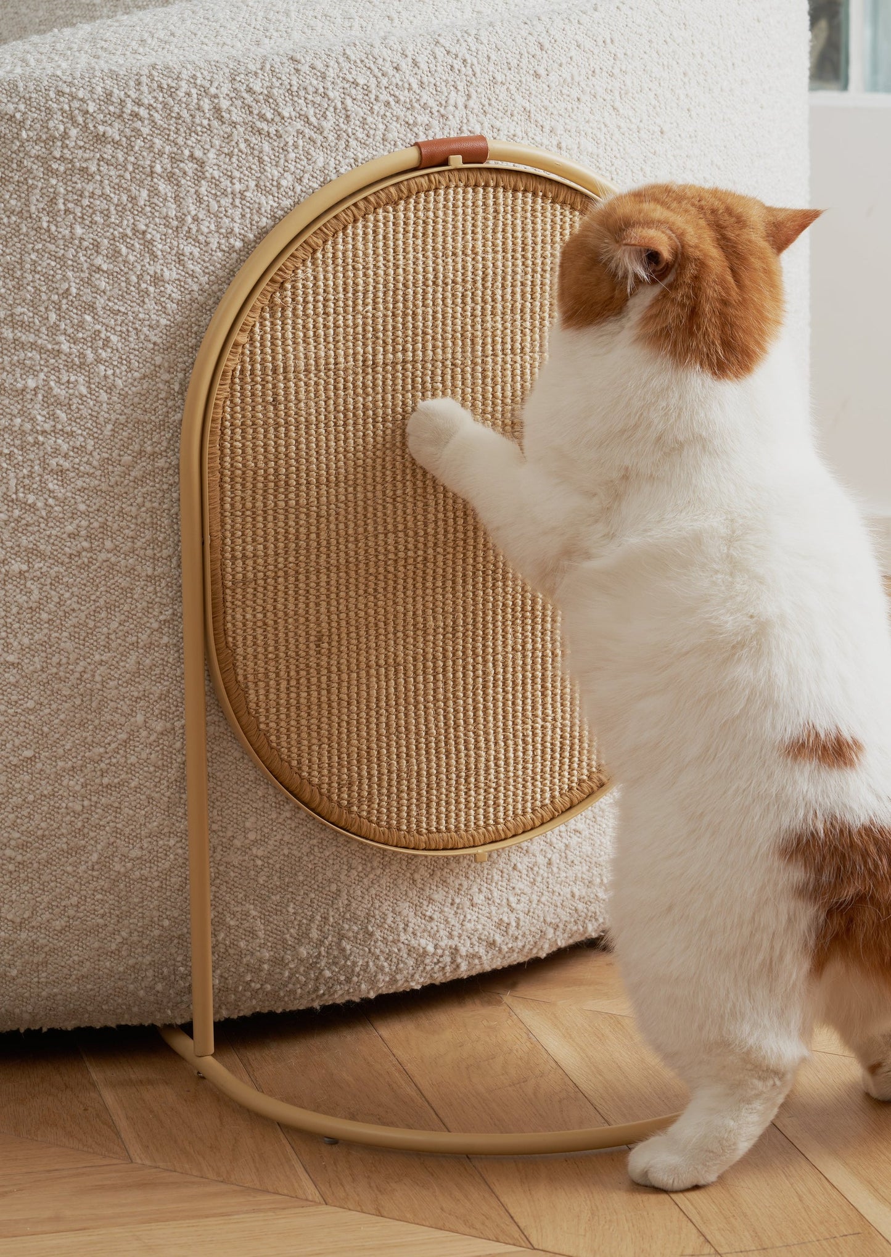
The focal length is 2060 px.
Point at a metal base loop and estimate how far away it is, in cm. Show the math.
Position in the image: (407, 1135)
Endpoints: (162, 1037), (664, 1128)
Size in the image = √((664 − 162)² + (1128 − 1037)²) = 510 px
True size ≈ 28.6 cm
Depth = focal length × true size / size in the image = 2060 × 28.6 / 510 = 115.5 cm
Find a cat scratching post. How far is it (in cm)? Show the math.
Position in the image: (380, 543)
Endpoints: (365, 1139), (387, 158)
Size in the image = √((387 − 365)² + (1139 − 158)²) = 981 px
True size ≈ 57.3 cm
Depth = focal length × true size / size in the image = 2060 × 57.3 / 981 = 120.3 cm
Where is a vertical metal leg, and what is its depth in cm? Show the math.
Position in the image: (195, 750)
Endpoints: (185, 444), (205, 1052)
Size in the image = √((205 − 185)² + (1052 − 444)²) = 608 px
True size ≈ 35.0 cm
Depth = focal length × true size / size in the image = 2060 × 35.0 / 608 = 118.6 cm
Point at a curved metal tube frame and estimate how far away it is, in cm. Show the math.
Position in the image: (205, 655)
Endpoints: (280, 225), (333, 1138)
Size in the image = √((333 − 280)² + (1138 − 225)²) = 915 px
True size ≈ 51.4 cm
Depth = focal length × true size / size in the image = 2060 × 51.4 / 915 = 115.7 cm
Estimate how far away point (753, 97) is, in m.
1.297
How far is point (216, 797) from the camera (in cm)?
121.1
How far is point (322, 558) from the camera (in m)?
1.199
